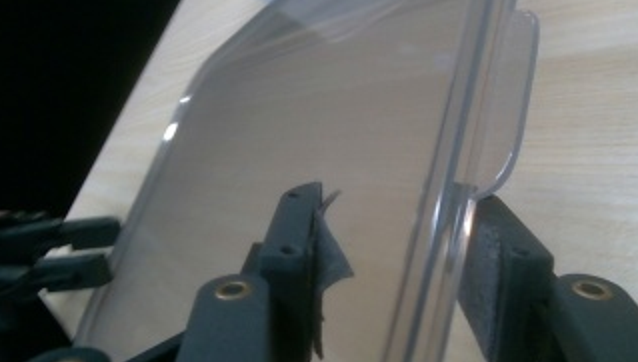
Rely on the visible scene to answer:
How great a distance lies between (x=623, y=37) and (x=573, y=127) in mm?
34

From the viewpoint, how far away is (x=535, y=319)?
0.068m

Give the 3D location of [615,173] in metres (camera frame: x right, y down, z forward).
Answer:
(0.082, -0.002, 0.115)

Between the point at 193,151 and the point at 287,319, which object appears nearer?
the point at 287,319

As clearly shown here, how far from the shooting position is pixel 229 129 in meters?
0.307

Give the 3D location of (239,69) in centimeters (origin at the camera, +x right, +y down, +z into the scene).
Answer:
(-6.1, -8.7, 34.3)

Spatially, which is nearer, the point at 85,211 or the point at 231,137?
the point at 231,137

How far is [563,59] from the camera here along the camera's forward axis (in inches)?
5.61

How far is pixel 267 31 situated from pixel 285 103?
10.1 centimetres

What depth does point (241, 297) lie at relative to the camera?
6.8 centimetres

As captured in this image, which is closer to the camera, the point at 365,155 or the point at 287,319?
the point at 287,319

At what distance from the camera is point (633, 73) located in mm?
124

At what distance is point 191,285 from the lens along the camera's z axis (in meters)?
0.246

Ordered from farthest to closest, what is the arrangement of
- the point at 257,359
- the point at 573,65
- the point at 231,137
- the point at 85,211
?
the point at 85,211, the point at 231,137, the point at 573,65, the point at 257,359

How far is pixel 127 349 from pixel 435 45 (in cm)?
24.2

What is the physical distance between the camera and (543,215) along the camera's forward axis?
124mm

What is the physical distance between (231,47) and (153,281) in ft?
0.673

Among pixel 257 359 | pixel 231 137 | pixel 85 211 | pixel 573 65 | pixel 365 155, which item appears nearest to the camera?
pixel 257 359

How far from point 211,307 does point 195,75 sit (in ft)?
1.238

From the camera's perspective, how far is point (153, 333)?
0.818 ft

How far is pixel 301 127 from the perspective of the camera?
242 millimetres

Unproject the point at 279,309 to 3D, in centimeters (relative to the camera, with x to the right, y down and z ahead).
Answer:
(-0.7, 2.2, 7.4)
